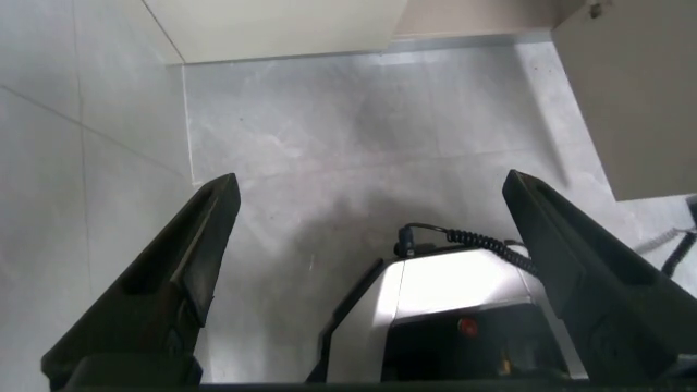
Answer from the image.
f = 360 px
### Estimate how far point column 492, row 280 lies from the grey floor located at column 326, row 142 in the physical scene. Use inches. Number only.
17.3

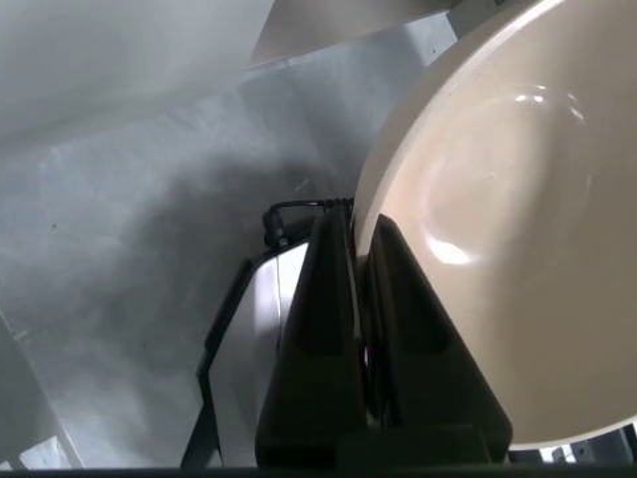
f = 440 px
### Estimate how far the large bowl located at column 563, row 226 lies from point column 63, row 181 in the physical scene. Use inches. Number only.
25.7

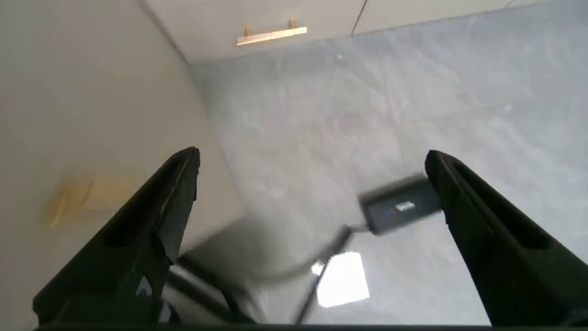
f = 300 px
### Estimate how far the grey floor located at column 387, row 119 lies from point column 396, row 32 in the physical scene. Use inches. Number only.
10.4

